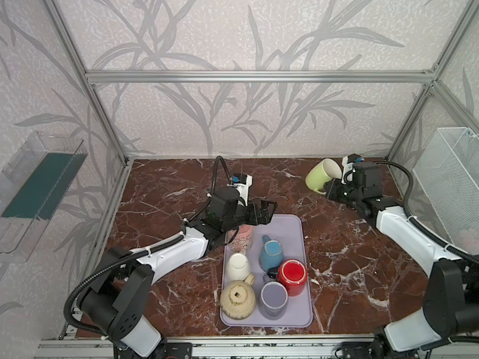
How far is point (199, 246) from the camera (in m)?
0.611
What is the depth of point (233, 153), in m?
1.268
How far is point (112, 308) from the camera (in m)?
0.449
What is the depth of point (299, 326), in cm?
80.3
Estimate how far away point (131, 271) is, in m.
0.493
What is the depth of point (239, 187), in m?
0.782
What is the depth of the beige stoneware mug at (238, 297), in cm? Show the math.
Physical size ≈ 10.0 cm
Edges: (220, 297), (256, 297)
Apparent size = 256 - 220 = 36 px
Focal length ≈ 280 px
Distance = focal length · physical size / apparent size = 280 · 10.0 / 36 = 77.8 cm
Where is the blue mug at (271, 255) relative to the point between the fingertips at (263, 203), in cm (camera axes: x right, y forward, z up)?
2.2, -3.0, -15.2
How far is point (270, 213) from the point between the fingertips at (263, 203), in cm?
7.3
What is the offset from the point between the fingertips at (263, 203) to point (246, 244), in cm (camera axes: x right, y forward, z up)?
-5.4, 4.7, -13.6
